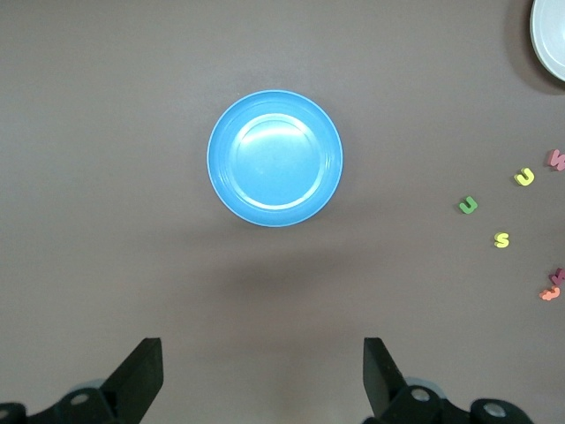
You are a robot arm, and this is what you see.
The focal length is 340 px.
1. Does the blue plate at 275,155 lie closer than 20 centimeters to the tips of the claw?
no
